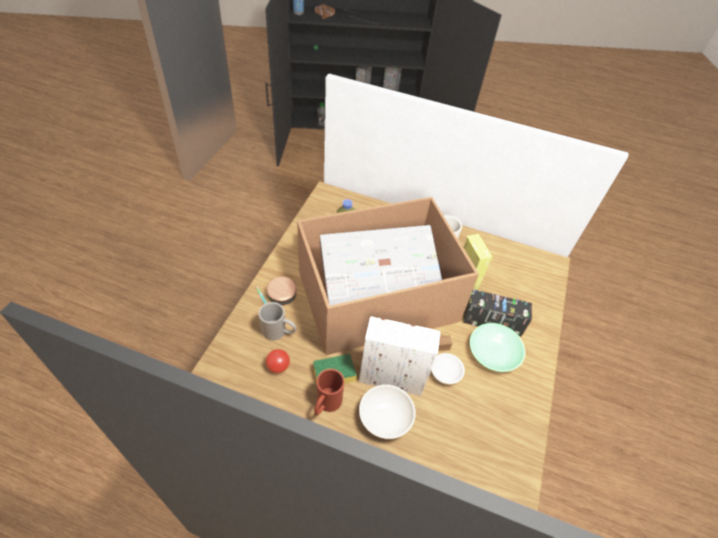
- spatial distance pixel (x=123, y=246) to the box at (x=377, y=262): 1.67 m
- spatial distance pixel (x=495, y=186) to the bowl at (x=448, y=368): 0.64 m
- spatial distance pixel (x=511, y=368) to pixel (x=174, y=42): 2.07 m
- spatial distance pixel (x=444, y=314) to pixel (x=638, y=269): 1.75 m
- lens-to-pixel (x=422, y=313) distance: 1.32 m
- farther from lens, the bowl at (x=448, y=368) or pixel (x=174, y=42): Pixel (x=174, y=42)
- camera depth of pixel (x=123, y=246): 2.46 m
